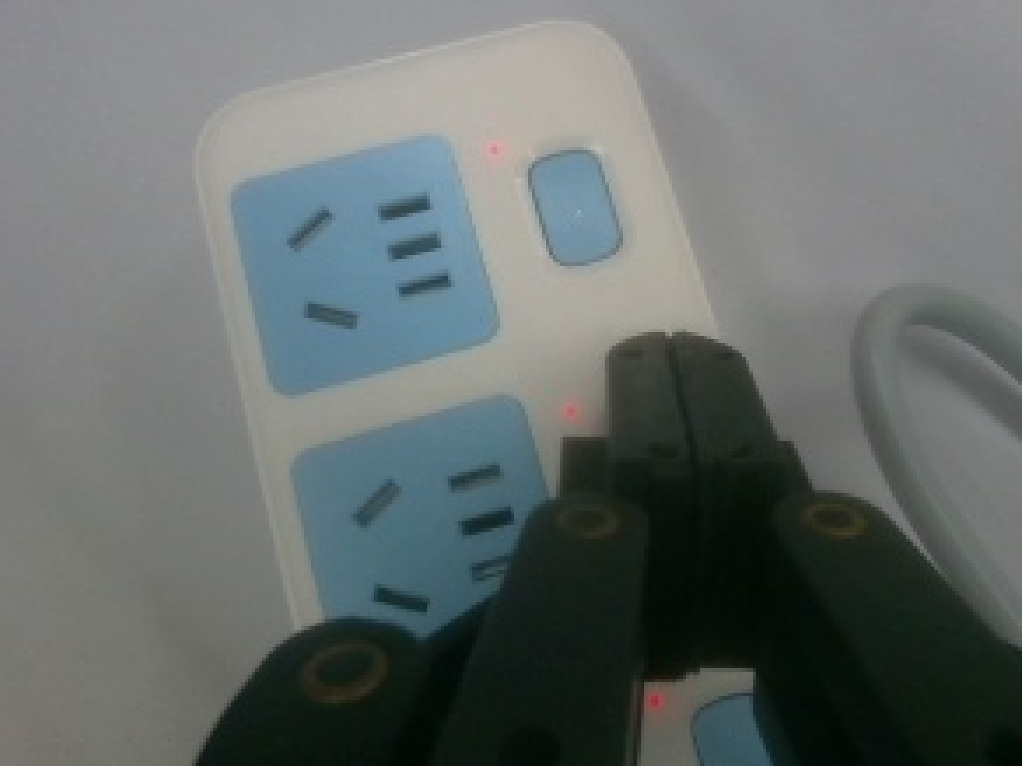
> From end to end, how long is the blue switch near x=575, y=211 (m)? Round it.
0.02 m
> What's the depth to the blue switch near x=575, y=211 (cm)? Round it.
12 cm
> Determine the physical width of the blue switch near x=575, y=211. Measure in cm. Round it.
1 cm
